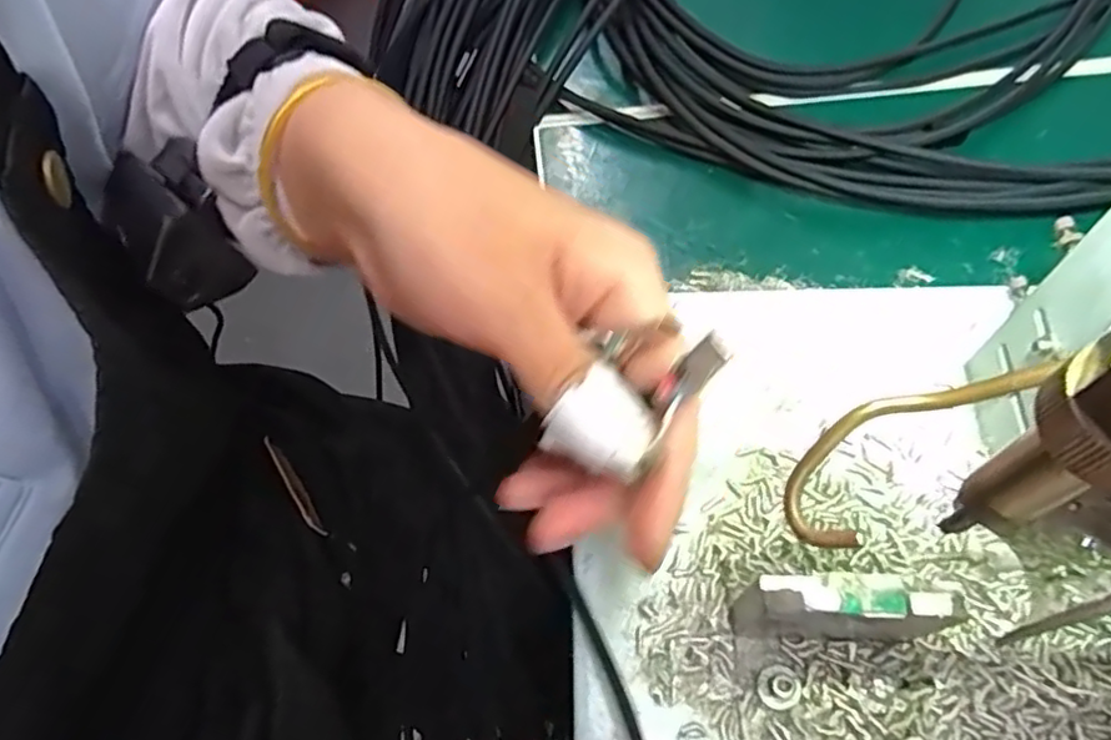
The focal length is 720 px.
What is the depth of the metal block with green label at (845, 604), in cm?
19.3
